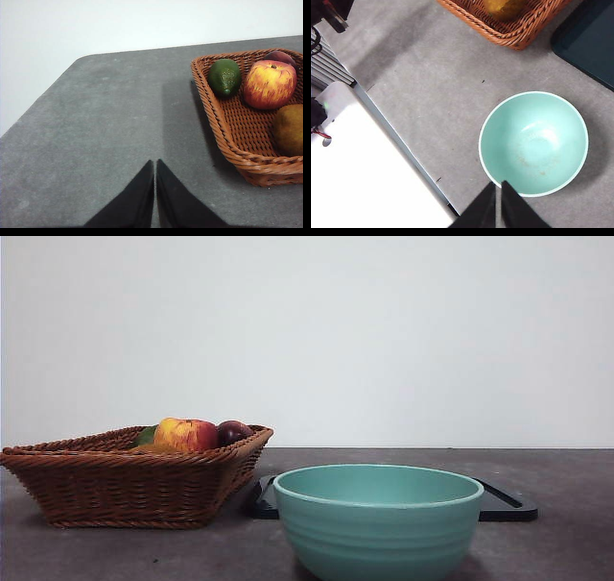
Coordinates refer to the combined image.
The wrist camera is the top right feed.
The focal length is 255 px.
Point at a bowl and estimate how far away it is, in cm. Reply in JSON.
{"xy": [533, 142], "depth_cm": 33.1}
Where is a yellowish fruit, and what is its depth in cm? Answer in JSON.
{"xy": [504, 2], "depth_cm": 36.9}
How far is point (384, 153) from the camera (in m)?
0.392
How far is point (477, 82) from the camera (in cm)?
39.0
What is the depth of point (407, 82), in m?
0.430
